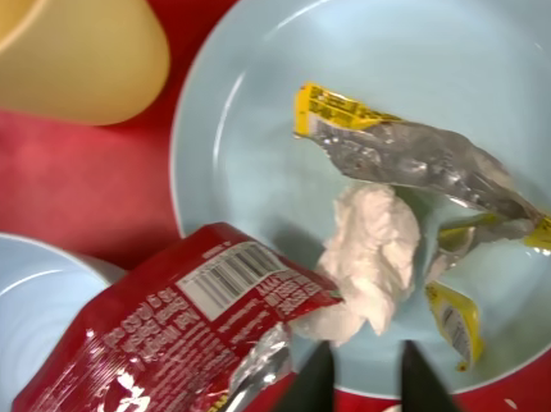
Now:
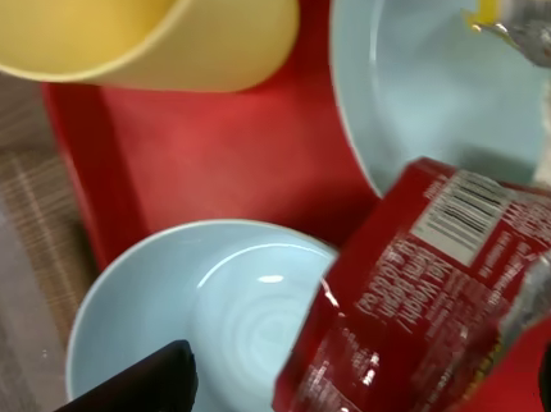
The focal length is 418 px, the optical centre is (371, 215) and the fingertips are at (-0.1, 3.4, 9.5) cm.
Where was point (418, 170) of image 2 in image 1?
[210, 233]
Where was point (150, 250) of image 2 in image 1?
out of view
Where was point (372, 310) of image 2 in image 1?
[116, 344]
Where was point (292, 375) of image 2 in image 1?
[27, 397]
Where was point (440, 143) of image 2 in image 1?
[262, 214]
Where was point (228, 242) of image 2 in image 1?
[30, 261]
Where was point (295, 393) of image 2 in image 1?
out of view
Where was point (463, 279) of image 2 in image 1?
[203, 331]
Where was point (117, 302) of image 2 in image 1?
out of view
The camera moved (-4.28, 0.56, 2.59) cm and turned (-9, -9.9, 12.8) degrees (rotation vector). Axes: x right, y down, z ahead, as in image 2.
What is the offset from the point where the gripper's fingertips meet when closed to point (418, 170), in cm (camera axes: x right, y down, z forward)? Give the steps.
In image 1: (210, 233)
Lens distortion: small
Corrected for the turn = (210, 233) rotated by (9, 9.9, -12.8) degrees = (288, 194)
Disparity in x = 288 − 418 = -130 px
Pixels from centre = 288 − 371 = -83 px
Depth = (focal length × move right − pixels from centre × move ahead) ÷ disparity = (418 × (-4.28) − (-83) × 2.59) ÷ (-130) = (-1789.04 − (-214.97)) ÷ (-130) = -1574.07 ÷ (-130) = 12.1 cm
Right of the camera = (x − centre x) × depth ÷ focal length = (418 − 371) × 12.1 ÷ 418 = 1.4 cm
Down from the camera = (y − centre y) × depth ÷ focal length = (170 − 215) × 12.1 ÷ 418 = -1.3 cm
From the fingertips = (right, down, depth) − fingertips = (1.4, -1.3, 12.1) − (-0.1, 3.4, 9.5) = (1.5, -4.7, 2.6) cm
If I closed now, would that point be between the fingertips? no
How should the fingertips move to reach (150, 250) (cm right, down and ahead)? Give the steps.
In image 1: out of view, so can't triangulate
Depth ≈ 13.2 cm
Right of the camera = (x − centre x) × depth ÷ focal length = (150 − 371) × 13.2 ÷ 418 = -7.0 cm
Down from the camera = (y − centre y) × depth ÷ focal length = (250 − 215) × 13.2 ÷ 418 = 1.1 cm
From the fingertips = (right, down, depth) − fingertips = (-7.0, 1.1, 13.2) − (-0.1, 3.4, 9.5) = (-6.9, -2.3, 3.7) cm
If I closed now, would that point be between the fingertips? no
